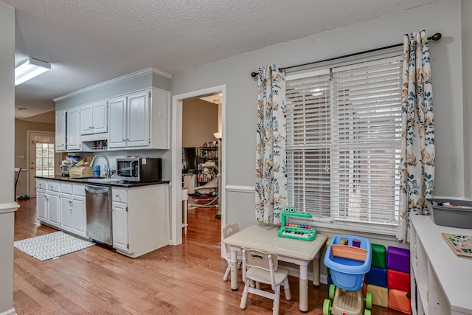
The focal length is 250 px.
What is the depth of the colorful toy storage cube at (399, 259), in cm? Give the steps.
Edges: (398, 247), (398, 271)
Actual size: about 19.6 cm
Size in pixels = 271 - 247 = 24 px
Depth = focal length * actual size / size in pixels = 250 * 19.6 / 24 = 204.2 cm
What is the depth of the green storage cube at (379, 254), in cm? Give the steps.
Edges: (378, 244), (378, 268)
Actual size: about 20.4 cm
Size in pixels = 268 - 244 = 24 px
Depth = focal length * actual size / size in pixels = 250 * 20.4 / 24 = 212.5 cm
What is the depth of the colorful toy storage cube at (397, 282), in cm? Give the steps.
Edges: (387, 269), (408, 291)
Actual size: about 24.9 cm
Size in pixels = sqrt((408 - 387)^2 + (291 - 269)^2) = 30 px
Depth = focal length * actual size / size in pixels = 250 * 24.9 / 30 = 207.5 cm
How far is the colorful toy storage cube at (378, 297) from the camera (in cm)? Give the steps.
Edges: (367, 284), (388, 307)
Actual size: about 25.9 cm
Size in pixels = sqrt((388 - 367)^2 + (307 - 284)^2) = 31 px
Depth = focal length * actual size / size in pixels = 250 * 25.9 / 31 = 208.9 cm
